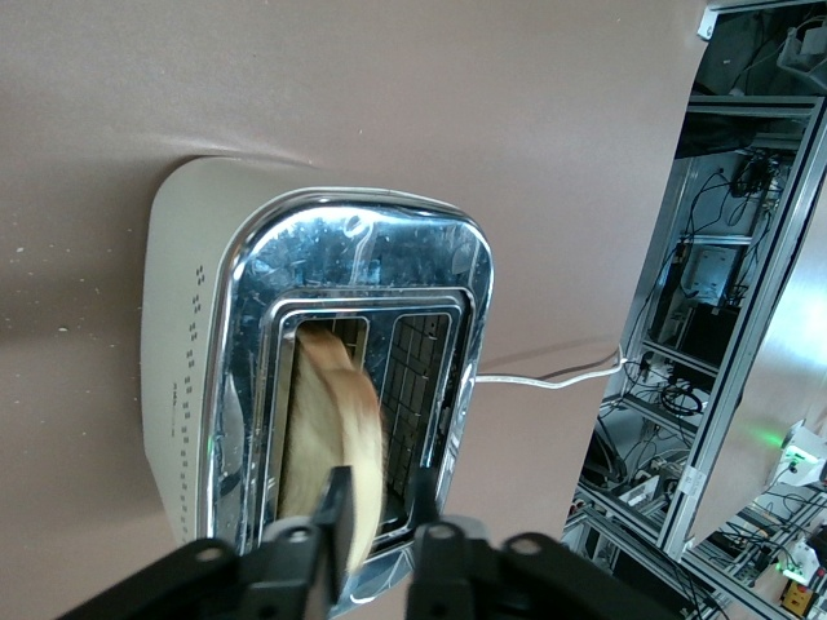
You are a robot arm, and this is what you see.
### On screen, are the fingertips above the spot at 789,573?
Yes.

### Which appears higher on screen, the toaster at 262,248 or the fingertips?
The toaster at 262,248.

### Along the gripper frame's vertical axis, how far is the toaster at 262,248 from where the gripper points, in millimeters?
Up 80 millimeters.

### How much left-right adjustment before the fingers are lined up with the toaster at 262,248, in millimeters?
Left 49 millimeters.

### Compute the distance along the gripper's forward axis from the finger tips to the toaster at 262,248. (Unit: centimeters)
4.1 centimeters.

